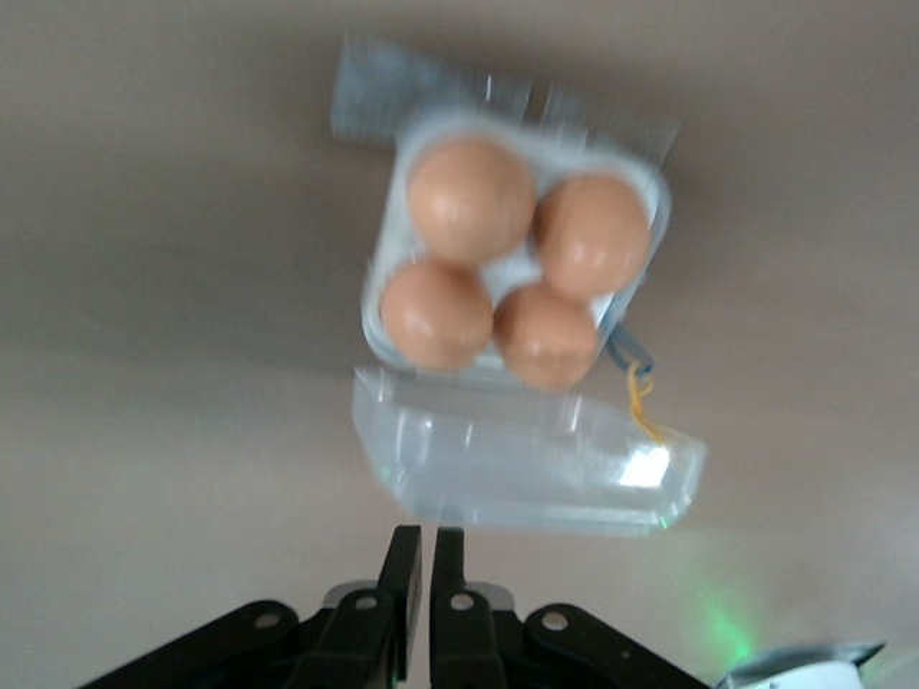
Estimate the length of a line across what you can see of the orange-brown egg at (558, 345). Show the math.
True span ≈ 4.9 cm
Edge pixels: (496, 310), (592, 365)
Span in the image = √((592 − 496)² + (365 − 310)²) = 111 px
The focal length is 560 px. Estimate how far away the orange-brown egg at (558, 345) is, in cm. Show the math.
Depth = focal length × true span ÷ span in the image = 560 × 4.9 ÷ 111 = 24.7 cm
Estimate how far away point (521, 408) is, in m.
0.29
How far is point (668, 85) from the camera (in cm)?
21.9
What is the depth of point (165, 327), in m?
0.25
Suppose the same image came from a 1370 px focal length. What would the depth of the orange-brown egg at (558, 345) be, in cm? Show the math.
Depth = focal length × true span ÷ span in the image = 1370 × 4.9 ÷ 111 = 60.5 cm
